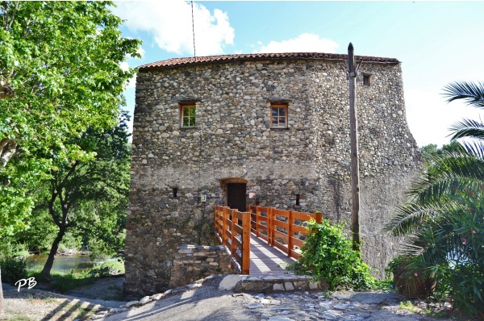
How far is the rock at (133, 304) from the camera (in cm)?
648.6
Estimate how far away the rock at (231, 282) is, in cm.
537.1
